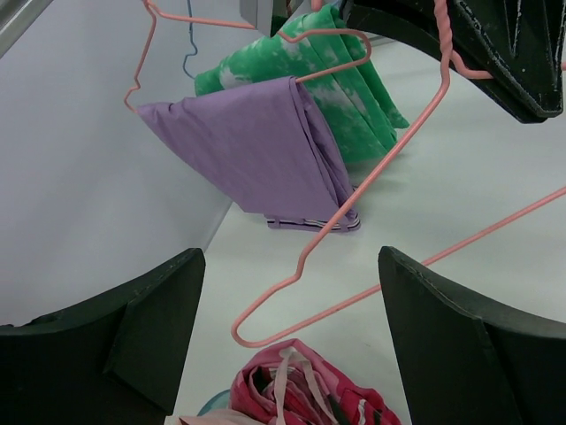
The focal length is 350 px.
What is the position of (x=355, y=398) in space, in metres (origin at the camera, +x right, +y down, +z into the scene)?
(0.066, 0.182, 0.336)

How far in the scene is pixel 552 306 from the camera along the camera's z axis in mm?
378

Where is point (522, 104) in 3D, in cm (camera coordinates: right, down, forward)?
(12.4, -5.8, 18.1)

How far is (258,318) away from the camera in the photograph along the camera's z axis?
0.591 meters

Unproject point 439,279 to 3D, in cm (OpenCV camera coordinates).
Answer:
(4.6, 2.0, 10.5)

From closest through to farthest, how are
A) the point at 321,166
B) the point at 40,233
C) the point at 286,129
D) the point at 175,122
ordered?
the point at 286,129, the point at 321,166, the point at 175,122, the point at 40,233

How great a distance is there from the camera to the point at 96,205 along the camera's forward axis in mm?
621

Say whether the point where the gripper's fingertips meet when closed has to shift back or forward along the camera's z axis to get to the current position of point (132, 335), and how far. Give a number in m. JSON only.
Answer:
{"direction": "back", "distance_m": 0.064}

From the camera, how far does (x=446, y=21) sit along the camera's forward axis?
0.569 feet

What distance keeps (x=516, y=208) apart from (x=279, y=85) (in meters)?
0.346

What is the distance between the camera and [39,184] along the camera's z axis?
553 mm

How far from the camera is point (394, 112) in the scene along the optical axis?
52.2 cm

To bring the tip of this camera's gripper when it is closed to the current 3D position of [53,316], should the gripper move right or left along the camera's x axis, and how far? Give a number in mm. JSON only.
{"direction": "left", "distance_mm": 56}

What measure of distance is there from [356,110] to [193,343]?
50.2 cm

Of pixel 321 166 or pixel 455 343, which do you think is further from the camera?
pixel 321 166

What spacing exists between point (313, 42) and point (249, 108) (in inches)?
4.26

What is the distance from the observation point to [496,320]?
0.074 metres

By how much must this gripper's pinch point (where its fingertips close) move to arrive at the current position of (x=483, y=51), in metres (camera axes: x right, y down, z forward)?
(0.099, -0.101, 0.025)

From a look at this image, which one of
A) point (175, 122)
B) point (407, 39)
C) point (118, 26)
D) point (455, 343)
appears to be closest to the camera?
point (455, 343)

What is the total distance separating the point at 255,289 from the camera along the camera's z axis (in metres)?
0.630

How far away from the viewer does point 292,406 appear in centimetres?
33.7

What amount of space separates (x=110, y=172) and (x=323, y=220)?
1.313ft

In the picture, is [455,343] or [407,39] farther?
[407,39]

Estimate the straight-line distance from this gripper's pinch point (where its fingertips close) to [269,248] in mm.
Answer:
517

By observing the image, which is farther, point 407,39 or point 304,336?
point 304,336

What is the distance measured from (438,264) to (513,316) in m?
0.425

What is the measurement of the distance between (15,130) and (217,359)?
19.08 inches
